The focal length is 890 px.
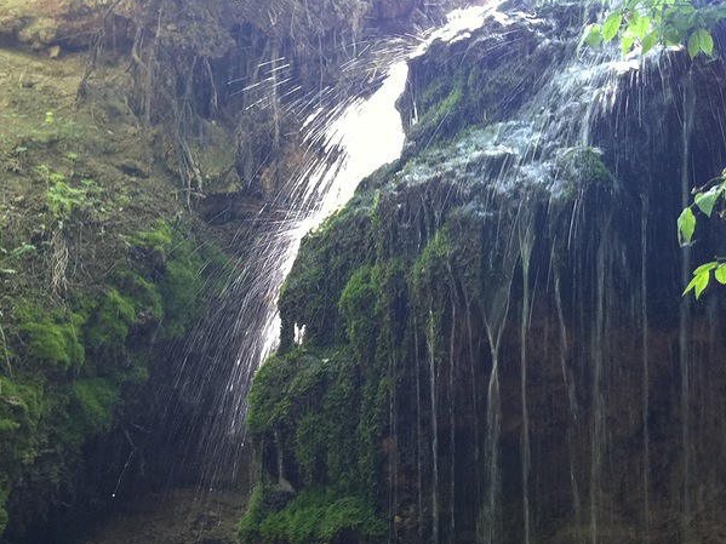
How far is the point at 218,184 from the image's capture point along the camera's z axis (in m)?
8.64

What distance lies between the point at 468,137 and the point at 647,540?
8.85ft

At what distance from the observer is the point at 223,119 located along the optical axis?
914 cm

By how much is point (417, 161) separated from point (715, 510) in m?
2.68

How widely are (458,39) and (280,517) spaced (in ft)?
12.4

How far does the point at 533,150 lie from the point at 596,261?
77 cm

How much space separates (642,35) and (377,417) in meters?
2.47

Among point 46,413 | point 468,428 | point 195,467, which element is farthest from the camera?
point 195,467

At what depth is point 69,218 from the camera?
7.07 m

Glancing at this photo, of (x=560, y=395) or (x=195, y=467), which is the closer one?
(x=560, y=395)

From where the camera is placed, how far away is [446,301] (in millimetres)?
5133

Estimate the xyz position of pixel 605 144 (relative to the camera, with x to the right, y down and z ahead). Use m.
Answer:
(1.41, -0.75, 5.39)

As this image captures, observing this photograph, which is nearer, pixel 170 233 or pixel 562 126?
pixel 562 126

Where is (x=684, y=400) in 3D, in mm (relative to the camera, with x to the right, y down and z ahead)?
(1777, 716, 5183)

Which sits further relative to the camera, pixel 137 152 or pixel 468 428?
pixel 137 152

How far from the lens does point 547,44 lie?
6.39 meters

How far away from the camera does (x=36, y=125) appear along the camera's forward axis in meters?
7.81

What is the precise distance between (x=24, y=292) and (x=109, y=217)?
1.18 m

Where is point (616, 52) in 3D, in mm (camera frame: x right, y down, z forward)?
(1618, -1414, 5928)

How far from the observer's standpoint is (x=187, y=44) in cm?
888

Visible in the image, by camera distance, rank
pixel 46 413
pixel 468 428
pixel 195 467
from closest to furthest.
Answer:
pixel 468 428 → pixel 46 413 → pixel 195 467

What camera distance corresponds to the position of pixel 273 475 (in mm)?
5549

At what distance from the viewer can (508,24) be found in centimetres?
662
